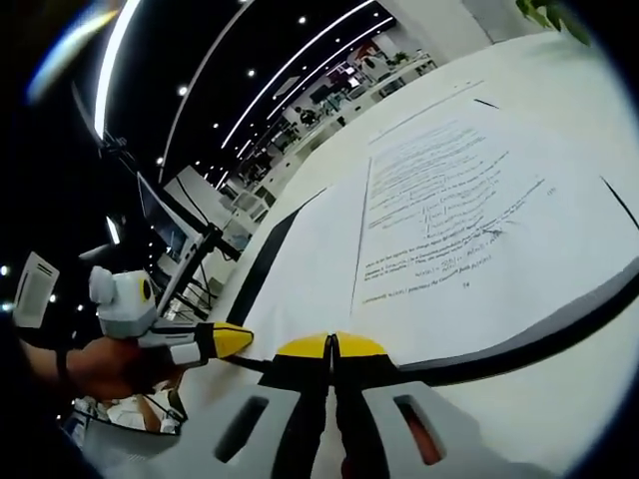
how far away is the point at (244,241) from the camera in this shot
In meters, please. About 3.741 m from the camera.
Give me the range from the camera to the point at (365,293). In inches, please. Its depth is about 5.3 in.
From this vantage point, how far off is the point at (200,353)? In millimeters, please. 161 mm from the camera.
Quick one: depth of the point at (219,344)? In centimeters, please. That's 18.4 cm.
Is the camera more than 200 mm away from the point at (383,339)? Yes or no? no
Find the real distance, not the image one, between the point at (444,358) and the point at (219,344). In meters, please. Around 0.208 m.
